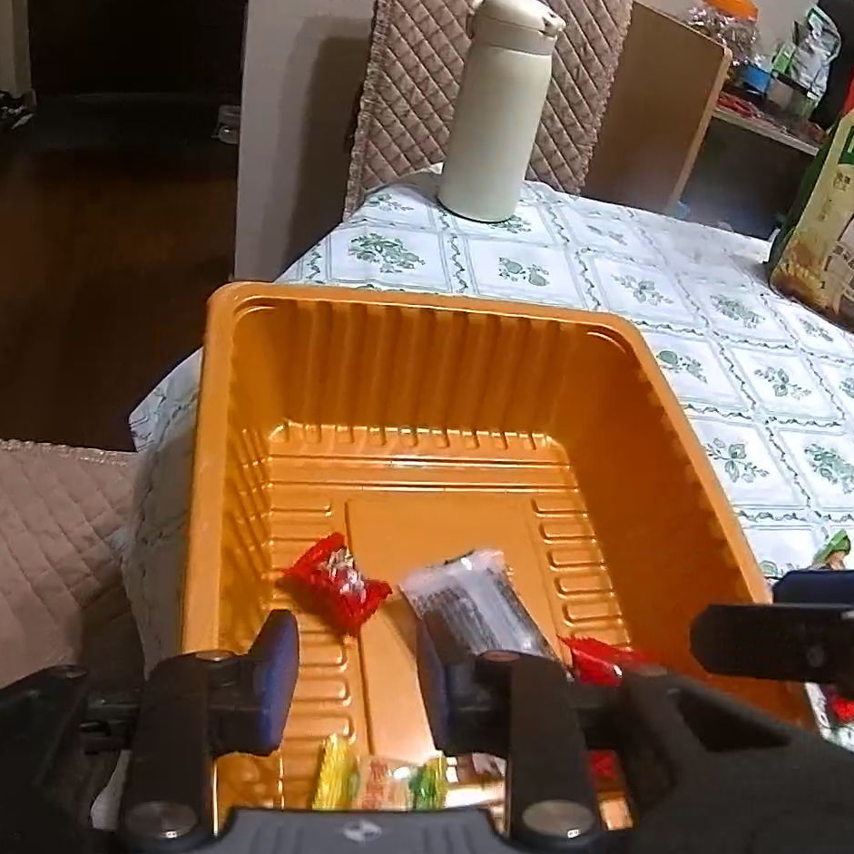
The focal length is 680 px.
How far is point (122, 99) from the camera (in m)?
2.529
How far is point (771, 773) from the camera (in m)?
0.060
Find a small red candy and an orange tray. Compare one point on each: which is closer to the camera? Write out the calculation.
Small red candy: pixel (340, 593), depth ≈ 25.3 cm
Orange tray: pixel (431, 429), depth ≈ 34.5 cm
Comparison: 25.3 < 34.5
Closer: small red candy
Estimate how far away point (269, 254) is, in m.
1.507
